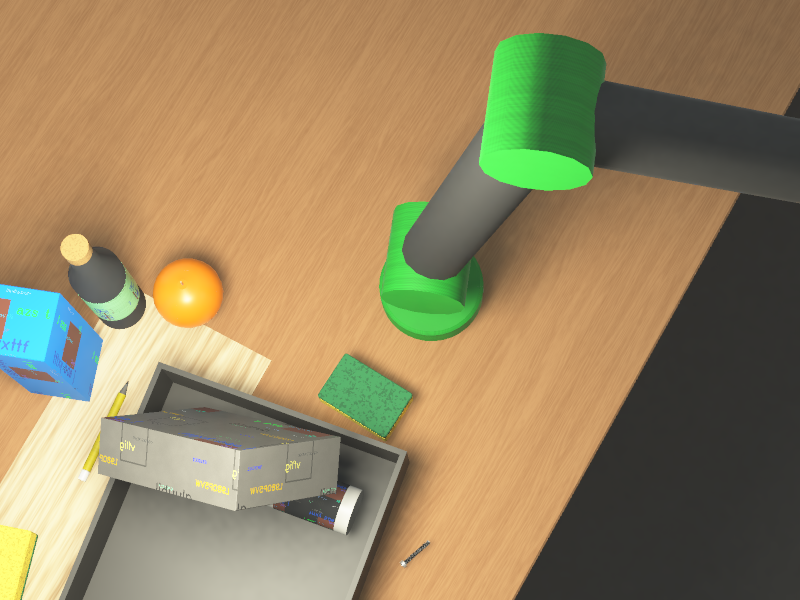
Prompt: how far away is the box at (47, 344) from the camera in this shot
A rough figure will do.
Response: 6ft

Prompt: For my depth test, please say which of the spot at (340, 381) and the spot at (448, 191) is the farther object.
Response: the spot at (340, 381)

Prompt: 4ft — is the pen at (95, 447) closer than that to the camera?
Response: no

